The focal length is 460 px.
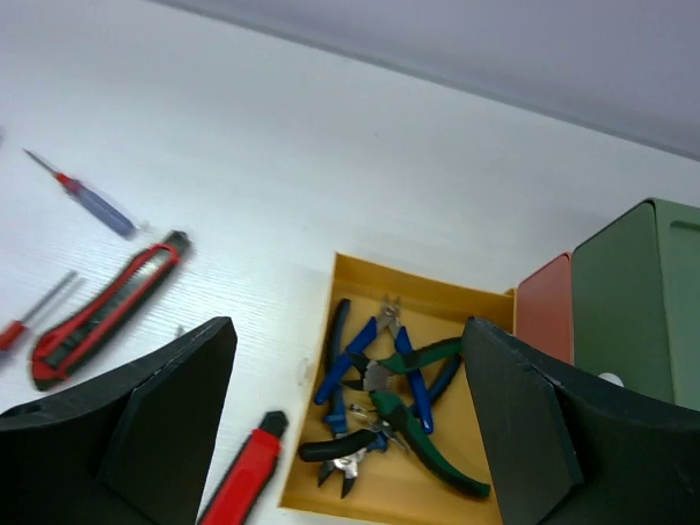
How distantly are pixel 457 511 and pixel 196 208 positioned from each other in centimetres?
33.8

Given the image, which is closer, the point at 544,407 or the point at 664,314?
the point at 544,407

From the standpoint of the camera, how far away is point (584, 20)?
436 mm

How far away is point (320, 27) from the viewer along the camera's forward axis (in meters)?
0.51

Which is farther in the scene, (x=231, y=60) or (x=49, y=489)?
(x=231, y=60)

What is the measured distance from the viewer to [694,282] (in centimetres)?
20.6

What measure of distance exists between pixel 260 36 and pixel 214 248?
0.25 meters

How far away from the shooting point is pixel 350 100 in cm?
48.4

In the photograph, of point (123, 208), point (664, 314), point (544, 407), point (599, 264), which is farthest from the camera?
point (123, 208)

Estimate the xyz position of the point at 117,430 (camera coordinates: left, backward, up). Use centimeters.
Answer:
(3.9, -7.6, -2.9)

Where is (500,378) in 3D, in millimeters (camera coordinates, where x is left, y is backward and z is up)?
(-36, -110, -28)

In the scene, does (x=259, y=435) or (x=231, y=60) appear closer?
(x=259, y=435)

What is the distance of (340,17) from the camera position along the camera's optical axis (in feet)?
1.61

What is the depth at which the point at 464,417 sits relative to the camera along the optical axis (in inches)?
14.96

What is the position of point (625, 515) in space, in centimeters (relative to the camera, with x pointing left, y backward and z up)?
(-3.8, -6.3, -3.5)

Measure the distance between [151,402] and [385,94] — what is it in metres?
0.46

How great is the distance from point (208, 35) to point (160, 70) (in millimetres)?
68

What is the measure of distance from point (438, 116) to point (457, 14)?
0.328 ft

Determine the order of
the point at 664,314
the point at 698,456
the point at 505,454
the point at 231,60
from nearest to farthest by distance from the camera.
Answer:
the point at 698,456
the point at 505,454
the point at 664,314
the point at 231,60

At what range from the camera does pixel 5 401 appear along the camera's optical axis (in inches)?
13.36

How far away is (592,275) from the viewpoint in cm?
25.5

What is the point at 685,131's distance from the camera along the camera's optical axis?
52.8 centimetres

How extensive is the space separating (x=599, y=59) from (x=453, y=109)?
154 mm
